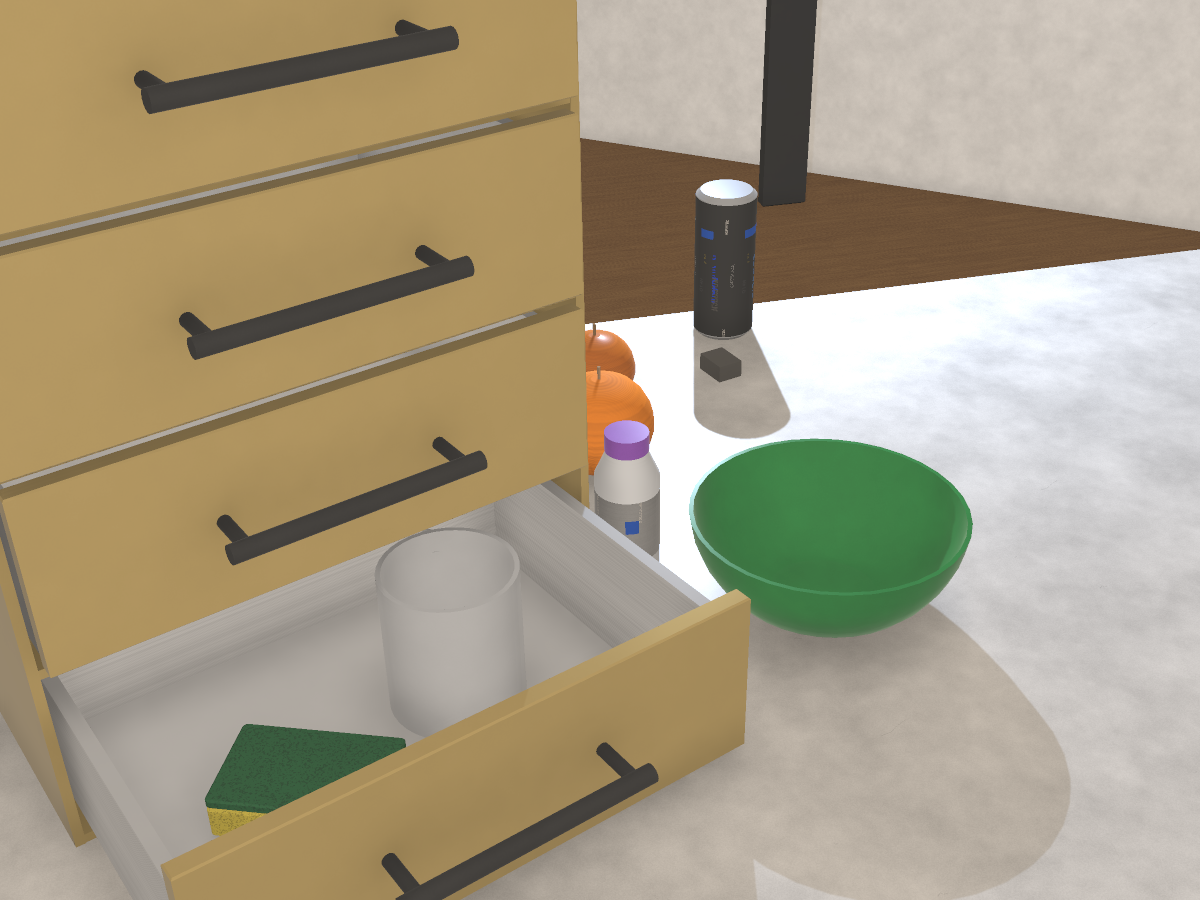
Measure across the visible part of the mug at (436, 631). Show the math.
Real size ≈ 8.0 cm
Endpoints: (382, 638), (522, 622)
Apparent size = √((522 - 382)² + (638 - 622)²) = 141 px
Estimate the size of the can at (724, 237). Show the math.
Real size ≈ 14.0 cm
Endpoints: (720, 339), (727, 179)
Apparent size = √((727 - 720)² + (339 - 179)²) = 160 px
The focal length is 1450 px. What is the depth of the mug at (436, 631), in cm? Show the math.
Depth = focal length · real size / apparent size = 1450 · 8.0 / 141 = 82.3 cm
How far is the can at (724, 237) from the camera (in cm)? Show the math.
Depth = focal length · real size / apparent size = 1450 · 14.0 / 160 = 126.9 cm
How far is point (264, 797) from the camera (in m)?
0.772
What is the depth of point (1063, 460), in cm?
111.5
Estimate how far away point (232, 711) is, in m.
0.872
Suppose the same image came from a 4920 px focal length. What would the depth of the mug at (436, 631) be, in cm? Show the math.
Depth = focal length · real size / apparent size = 4920 · 8.0 / 141 = 279.1 cm
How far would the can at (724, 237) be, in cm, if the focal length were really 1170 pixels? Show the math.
Depth = focal length · real size / apparent size = 1170 · 14.0 / 160 = 102.4 cm
